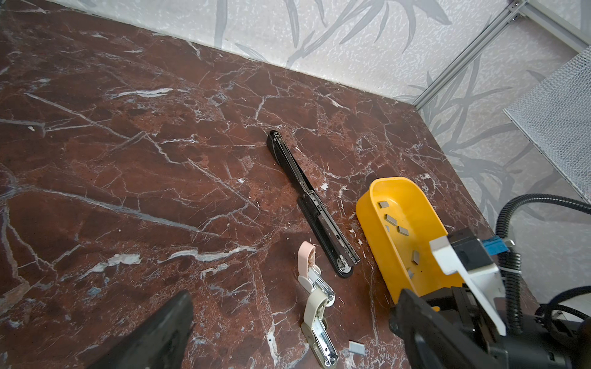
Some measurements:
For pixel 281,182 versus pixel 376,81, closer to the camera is pixel 281,182.
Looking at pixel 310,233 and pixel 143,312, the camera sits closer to pixel 143,312.
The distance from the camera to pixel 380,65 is 71.6 cm.
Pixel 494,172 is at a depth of 67.8 cm.
